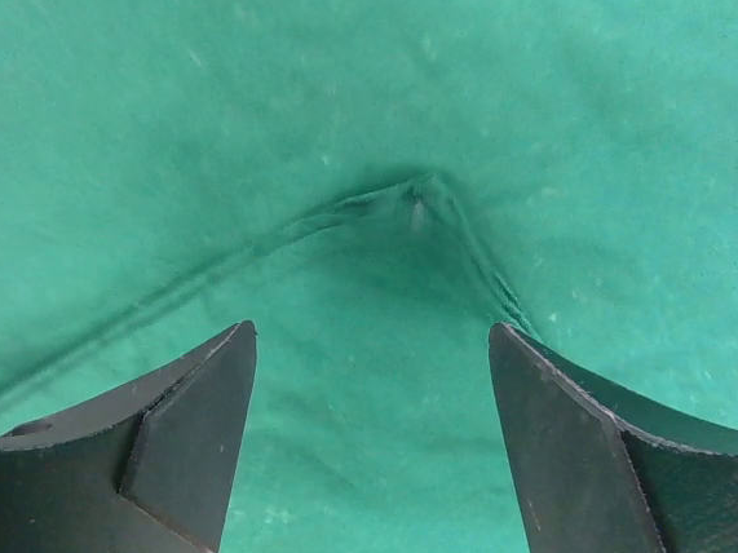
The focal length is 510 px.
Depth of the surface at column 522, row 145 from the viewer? 174 mm
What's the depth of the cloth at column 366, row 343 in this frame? 204 mm
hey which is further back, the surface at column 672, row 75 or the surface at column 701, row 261 The surface at column 701, row 261
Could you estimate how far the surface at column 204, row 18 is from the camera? 156 mm
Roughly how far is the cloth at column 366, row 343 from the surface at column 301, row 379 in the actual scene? 32 mm
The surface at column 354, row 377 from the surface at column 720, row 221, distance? 152 mm
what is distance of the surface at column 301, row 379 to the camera 210 mm
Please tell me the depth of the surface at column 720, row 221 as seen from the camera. 186 mm
